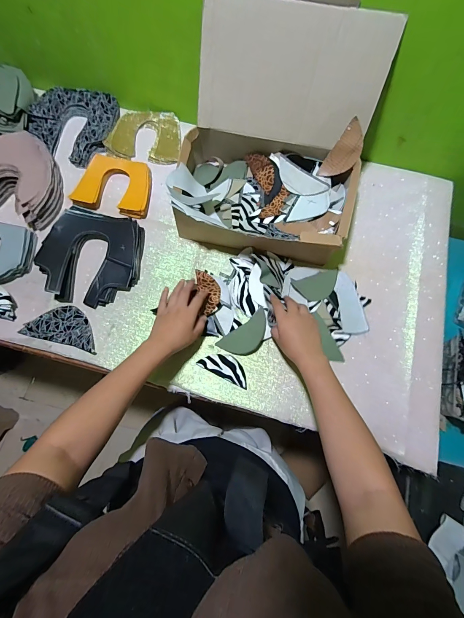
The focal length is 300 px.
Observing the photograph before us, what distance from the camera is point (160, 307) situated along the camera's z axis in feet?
1.746

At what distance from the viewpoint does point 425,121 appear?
57.3cm

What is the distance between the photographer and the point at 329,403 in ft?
1.347

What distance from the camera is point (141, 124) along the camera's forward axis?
68.9 centimetres

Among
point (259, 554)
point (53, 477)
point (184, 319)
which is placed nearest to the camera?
point (259, 554)

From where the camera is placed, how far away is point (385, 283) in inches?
23.63

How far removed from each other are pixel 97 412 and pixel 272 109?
0.589m

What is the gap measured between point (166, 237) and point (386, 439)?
0.571m

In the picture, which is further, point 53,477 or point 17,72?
point 17,72

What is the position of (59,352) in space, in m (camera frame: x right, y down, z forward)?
(-0.325, 0.081, 0.558)

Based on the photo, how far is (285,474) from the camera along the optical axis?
1.527ft

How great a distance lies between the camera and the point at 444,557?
55.5 centimetres

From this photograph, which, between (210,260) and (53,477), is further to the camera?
(210,260)

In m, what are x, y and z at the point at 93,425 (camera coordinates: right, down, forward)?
(-0.169, 0.142, 0.361)

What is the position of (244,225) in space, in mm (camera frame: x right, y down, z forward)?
(24, -167, 591)

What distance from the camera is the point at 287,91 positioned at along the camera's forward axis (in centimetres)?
53.5

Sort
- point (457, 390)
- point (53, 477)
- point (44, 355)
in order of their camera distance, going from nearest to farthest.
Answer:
1. point (53, 477)
2. point (44, 355)
3. point (457, 390)

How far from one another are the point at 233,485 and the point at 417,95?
692 millimetres

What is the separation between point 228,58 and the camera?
0.512m

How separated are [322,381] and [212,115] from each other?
51.9 cm

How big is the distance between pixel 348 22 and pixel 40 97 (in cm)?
65.0

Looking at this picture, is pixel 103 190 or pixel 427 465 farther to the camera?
pixel 103 190

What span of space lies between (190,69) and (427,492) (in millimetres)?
968
